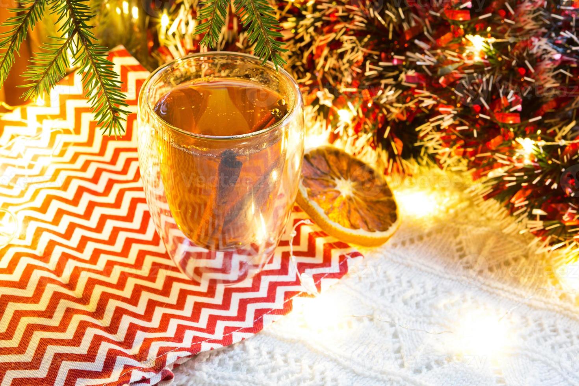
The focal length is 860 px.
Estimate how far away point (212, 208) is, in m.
0.42
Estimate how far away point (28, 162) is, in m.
0.50
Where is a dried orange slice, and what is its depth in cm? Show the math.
Pixel: (347, 197)
Endpoints: (304, 158), (390, 236)
Size in pixels = √((390 − 304)² + (236 − 158)²) = 116 px
True size ≈ 6.7 cm
Depth = focal length × true size / size in pixels = 860 × 6.7 / 116 = 49.7 cm
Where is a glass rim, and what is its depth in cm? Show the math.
Pixel: (221, 53)
Endpoints: (140, 92), (301, 98)
Size in pixels = √((301 − 140)² + (98 − 92)²) = 161 px
True size ≈ 8.0 cm
Depth = focal length × true size / size in pixels = 860 × 8.0 / 161 = 42.7 cm
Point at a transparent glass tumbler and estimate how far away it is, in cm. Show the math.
Pixel: (220, 172)
Endpoints: (219, 52), (220, 281)
Size in pixels = √((220 − 219)² + (281 − 52)²) = 229 px
True size ≈ 11.5 cm
Depth = focal length × true size / size in pixels = 860 × 11.5 / 229 = 43.2 cm
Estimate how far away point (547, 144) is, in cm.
46.0
